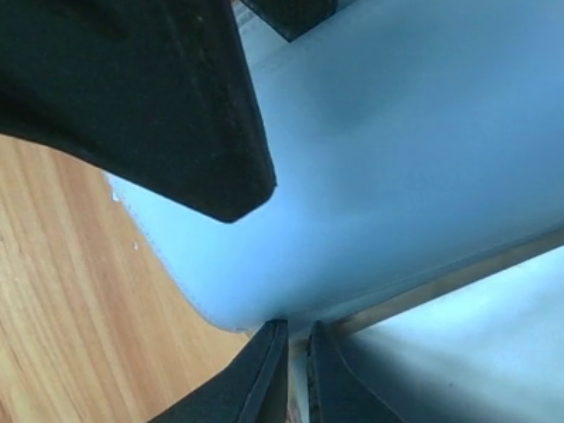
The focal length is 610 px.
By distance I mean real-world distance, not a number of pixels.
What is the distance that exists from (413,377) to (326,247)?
33mm

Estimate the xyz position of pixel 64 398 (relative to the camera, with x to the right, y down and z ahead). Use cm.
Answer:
(-6.7, 5.8, 18.9)

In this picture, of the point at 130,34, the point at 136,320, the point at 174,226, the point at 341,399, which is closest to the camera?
the point at 130,34

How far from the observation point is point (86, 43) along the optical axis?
67 millimetres

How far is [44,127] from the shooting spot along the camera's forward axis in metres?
0.079

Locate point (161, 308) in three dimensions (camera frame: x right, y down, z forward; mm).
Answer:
(-33, 27, 167)

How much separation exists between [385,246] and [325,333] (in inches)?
0.91

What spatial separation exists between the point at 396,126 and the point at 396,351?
4.8cm

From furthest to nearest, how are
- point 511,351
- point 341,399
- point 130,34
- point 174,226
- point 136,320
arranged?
point 136,320 > point 174,226 > point 511,351 > point 341,399 > point 130,34

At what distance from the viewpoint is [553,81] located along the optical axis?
0.106 meters

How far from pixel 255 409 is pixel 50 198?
4.04 inches

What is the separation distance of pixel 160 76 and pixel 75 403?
0.149 metres

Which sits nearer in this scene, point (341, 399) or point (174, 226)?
point (341, 399)

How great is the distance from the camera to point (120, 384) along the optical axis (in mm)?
179

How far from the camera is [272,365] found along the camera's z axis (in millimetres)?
112

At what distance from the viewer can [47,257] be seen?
0.176m

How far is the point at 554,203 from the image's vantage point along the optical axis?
112 mm

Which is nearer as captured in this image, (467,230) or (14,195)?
(467,230)

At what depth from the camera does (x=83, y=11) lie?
63mm

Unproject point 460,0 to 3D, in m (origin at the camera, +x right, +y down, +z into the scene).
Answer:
(0.032, -0.037, 0.108)

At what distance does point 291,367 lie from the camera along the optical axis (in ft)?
0.445

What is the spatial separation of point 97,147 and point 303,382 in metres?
0.076

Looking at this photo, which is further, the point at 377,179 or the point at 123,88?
the point at 377,179
